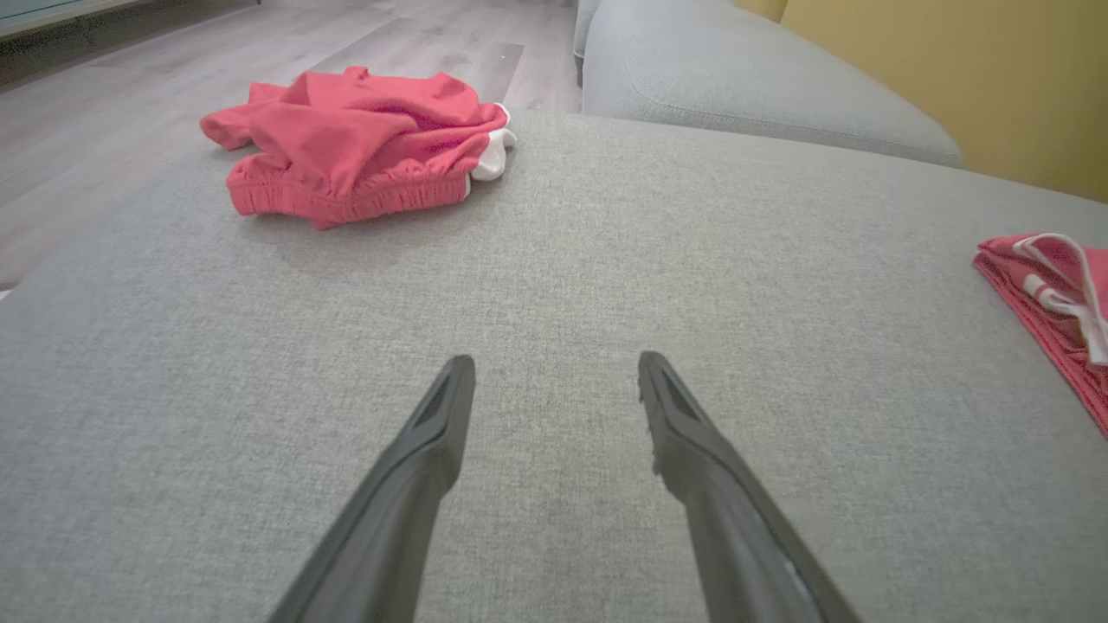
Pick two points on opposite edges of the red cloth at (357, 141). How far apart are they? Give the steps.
True size ~ 17.9 cm
Edges: (235, 166), (505, 112)
Apparent size = sqrt((505 - 235)**2 + (166 - 112)**2) = 275 px
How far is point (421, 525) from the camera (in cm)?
7.2
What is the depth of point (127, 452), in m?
0.143
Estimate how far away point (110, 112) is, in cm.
116.5
